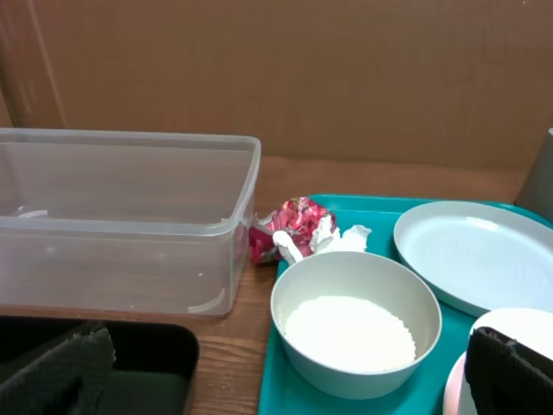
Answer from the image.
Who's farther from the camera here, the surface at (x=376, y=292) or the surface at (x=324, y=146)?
surface at (x=324, y=146)
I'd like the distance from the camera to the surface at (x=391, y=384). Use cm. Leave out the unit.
22.6
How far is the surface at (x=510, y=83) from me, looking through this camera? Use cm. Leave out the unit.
52.5
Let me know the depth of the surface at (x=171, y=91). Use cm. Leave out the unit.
60.6
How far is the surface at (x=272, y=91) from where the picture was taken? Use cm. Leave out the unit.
57.9
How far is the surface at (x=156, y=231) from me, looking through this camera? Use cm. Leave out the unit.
26.1
